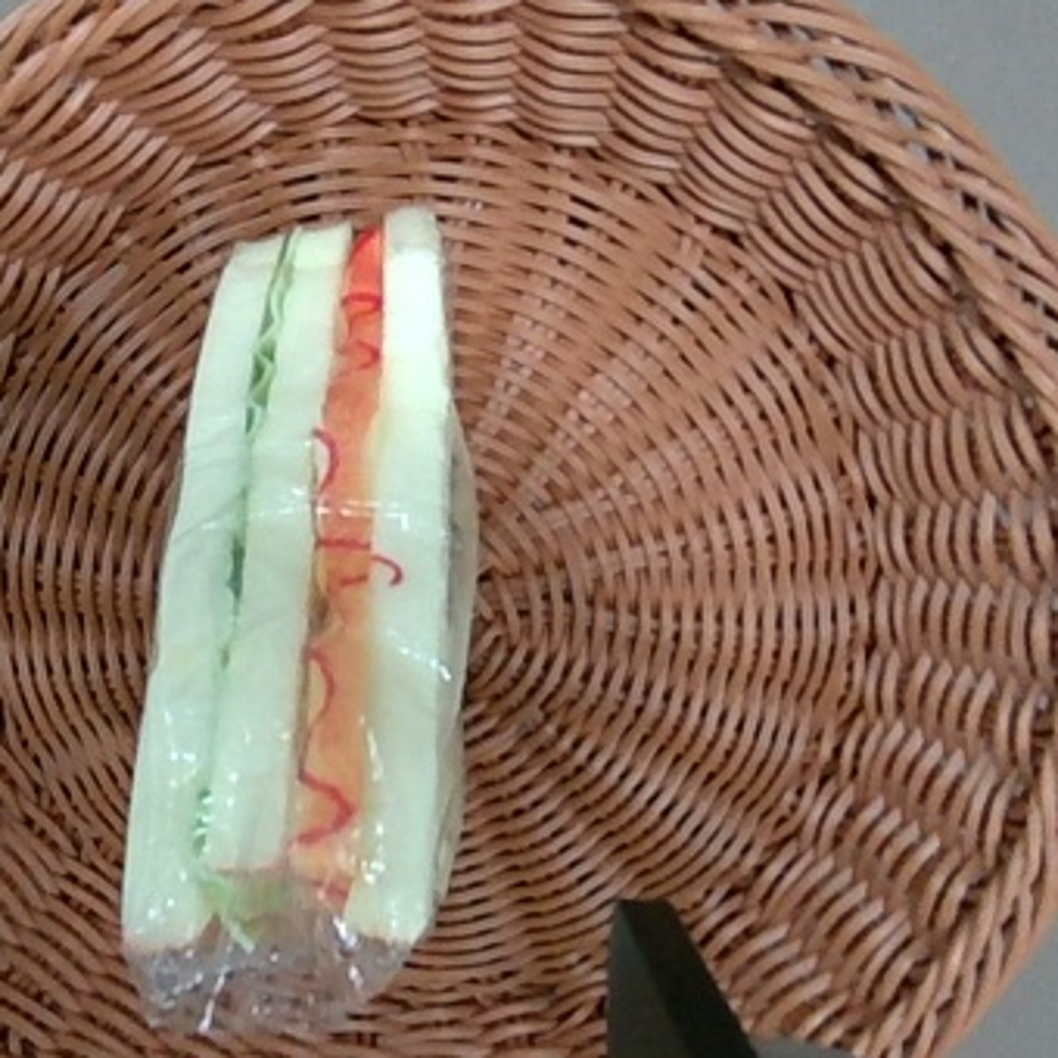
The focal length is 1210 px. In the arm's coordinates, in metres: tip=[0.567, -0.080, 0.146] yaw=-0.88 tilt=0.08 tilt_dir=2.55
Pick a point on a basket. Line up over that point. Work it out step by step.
Basket: at (813, 549)
Spot straight below the gripper: (283, 851)
Offset right in the image ≈ 0.110 m
Offset up in the image ≈ 0.025 m
Image right, in the arm's axes = (cos(yaw), sin(yaw)) = (cos(-0.88), sin(-0.88)) = (0.637, -0.771)
Image up, in the arm's axes = (-sin(yaw), cos(yaw)) = (0.771, 0.637)
Move = offset right * image right + offset up * image up = 0.110 * (0.637, -0.771) + 0.025 * (0.771, 0.637) = (0.089, -0.069) m
Goal = tip + move = (0.567, -0.080) + (0.089, -0.069) = (0.656, -0.149) m
Distance to move = sqrt(0.089^2 + (-0.069)^2) = 0.113 m
Lined up before moving (within 0.02 m)? 0.113 >= 0.02, so no
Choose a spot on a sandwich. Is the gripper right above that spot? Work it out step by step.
Sandwich: at (309, 623)
Spot straight below the gripper: (283, 851)
Offset right in the image ≈ 0.002 m
Offset up in the image ≈ 0.029 m
Image right, in the arm's axes = (cos(yaw), sin(yaw)) = (cos(-0.88), sin(-0.88)) = (0.637, -0.771)
Image up, in the arm's axes = (-sin(yaw), cos(yaw)) = (0.771, 0.637)
Move = offset right * image right + offset up * image up = 0.002 * (0.637, -0.771) + 0.029 * (0.771, 0.637) = (0.024, 0.017) m
Goal = tip + move = (0.567, -0.080) + (0.024, 0.017) = (0.591, -0.063) m
Distance to move = sqrt(0.024^2 + 0.017^2) = 0.029 m
Lined up (within 0.02 m)? 0.029 >= 0.02, so no
